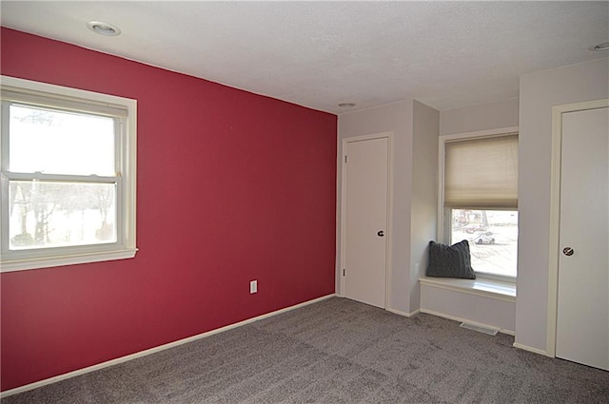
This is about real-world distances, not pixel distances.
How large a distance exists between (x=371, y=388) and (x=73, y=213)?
2.48 meters

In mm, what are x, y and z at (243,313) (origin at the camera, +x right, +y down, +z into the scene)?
(-628, 1140, 3588)

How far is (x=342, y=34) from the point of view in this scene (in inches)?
90.2

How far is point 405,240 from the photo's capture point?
12.9ft

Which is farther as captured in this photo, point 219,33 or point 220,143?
point 220,143

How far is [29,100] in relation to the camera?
2.33 metres

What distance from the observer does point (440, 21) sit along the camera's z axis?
6.89 ft

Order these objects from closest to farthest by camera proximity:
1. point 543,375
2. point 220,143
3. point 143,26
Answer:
point 143,26 < point 543,375 < point 220,143

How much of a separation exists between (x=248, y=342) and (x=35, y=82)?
257cm

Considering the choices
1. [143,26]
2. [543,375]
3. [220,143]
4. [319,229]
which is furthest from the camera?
[319,229]

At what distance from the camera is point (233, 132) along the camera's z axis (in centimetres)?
346

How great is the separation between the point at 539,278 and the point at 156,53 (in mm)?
3591

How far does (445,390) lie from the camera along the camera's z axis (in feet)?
7.95

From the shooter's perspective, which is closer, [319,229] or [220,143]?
[220,143]

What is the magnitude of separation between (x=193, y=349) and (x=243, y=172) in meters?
1.69

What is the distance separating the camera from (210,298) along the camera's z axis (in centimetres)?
332

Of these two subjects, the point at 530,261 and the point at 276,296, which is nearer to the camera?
the point at 530,261

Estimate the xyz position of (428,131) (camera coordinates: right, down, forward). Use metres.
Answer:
(1.46, -0.83, 4.12)

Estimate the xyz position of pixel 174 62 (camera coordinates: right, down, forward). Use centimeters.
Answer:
(-104, -112, 281)

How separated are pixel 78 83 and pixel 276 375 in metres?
2.58

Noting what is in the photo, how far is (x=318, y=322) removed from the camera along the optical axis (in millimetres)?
3668

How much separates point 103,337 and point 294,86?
2.71m

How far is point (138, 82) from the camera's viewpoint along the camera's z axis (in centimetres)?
283
